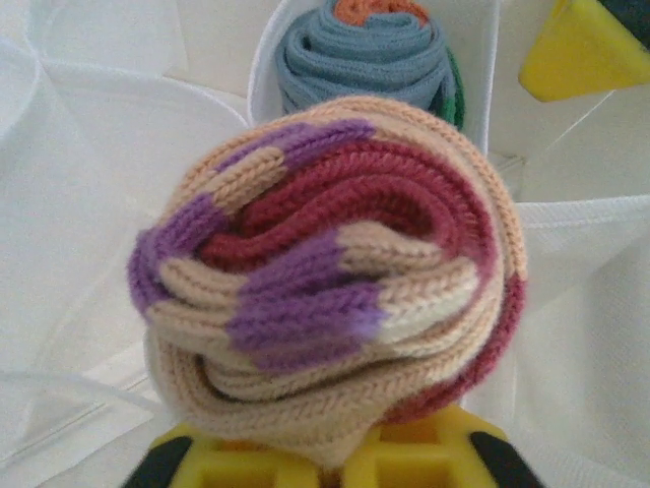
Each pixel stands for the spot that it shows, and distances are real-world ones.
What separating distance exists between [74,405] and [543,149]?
9.31 inches

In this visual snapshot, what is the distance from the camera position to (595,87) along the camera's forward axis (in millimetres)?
125

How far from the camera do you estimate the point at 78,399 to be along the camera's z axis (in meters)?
0.141

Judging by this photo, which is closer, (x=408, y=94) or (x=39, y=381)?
(x=408, y=94)

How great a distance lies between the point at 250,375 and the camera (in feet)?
0.175

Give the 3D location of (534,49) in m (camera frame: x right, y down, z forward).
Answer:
(0.068, -0.063, 0.129)

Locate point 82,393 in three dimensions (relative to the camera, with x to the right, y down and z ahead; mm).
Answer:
(-87, 54, 142)

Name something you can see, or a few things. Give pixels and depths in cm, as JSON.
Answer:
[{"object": "tan sock", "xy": [335, 275], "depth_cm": 5.0}]

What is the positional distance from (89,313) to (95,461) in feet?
0.174

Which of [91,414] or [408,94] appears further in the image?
[91,414]

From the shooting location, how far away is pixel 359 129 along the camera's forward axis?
55 millimetres

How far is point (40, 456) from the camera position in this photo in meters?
0.133

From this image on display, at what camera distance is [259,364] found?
2.02 inches

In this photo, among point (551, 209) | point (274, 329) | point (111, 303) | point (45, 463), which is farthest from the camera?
point (111, 303)

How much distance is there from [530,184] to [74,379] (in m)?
0.224

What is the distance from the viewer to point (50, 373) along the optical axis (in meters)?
0.144

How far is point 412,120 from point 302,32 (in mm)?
79

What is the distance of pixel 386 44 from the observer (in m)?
0.114
